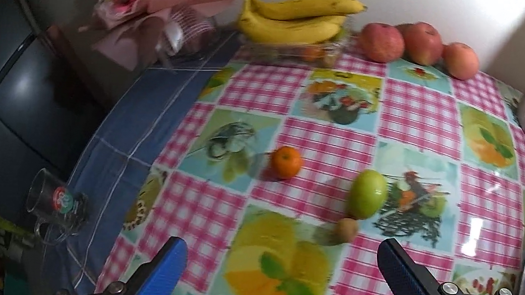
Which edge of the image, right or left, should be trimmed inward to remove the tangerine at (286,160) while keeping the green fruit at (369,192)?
left

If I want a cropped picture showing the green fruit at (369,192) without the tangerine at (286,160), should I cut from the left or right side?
left

